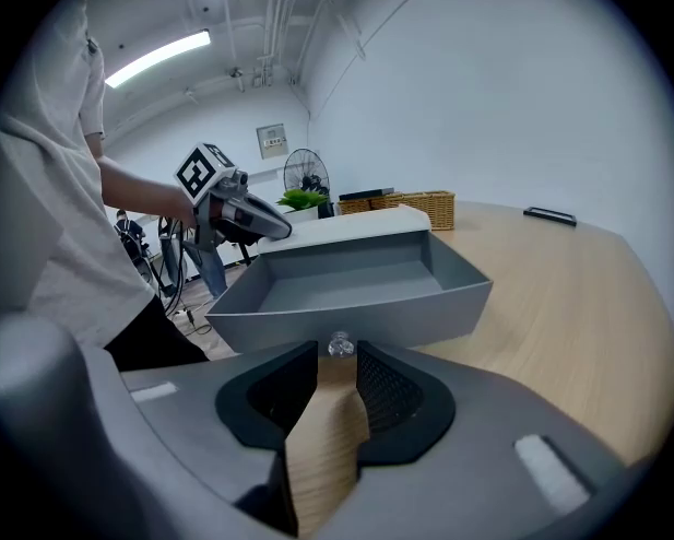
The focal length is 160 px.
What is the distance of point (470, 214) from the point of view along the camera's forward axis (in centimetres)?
45.8

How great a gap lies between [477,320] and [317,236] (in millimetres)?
209

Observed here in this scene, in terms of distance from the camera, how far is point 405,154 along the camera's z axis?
0.956m

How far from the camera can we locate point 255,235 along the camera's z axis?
252 millimetres

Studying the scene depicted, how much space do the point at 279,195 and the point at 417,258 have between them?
114.35 inches

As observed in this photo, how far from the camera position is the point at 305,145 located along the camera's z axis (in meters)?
2.374

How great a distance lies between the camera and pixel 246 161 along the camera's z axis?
2.160m

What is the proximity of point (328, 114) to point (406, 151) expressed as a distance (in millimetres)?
1479

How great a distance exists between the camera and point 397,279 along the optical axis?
208mm

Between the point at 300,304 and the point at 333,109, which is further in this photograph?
the point at 333,109

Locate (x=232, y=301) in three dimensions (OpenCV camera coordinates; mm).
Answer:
(-112, 34, 158)

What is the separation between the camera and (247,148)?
208.1 cm

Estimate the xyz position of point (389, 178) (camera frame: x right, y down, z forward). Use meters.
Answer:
(0.432, -0.747, 1.213)

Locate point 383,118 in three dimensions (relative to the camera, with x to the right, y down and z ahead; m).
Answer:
(0.361, -1.149, 0.956)

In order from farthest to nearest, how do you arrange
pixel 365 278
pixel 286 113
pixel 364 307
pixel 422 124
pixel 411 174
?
pixel 286 113 > pixel 411 174 > pixel 422 124 > pixel 365 278 > pixel 364 307

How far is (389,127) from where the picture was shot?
3.134 ft

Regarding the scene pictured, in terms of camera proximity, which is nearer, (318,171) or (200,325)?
(200,325)

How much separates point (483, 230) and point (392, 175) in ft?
3.513

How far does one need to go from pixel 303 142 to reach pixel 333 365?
10.494 feet

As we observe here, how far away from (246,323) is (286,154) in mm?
3059

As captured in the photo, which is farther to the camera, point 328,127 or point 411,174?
point 328,127

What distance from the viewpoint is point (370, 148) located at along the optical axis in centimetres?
124.5

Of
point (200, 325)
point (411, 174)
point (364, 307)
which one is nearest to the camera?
point (364, 307)
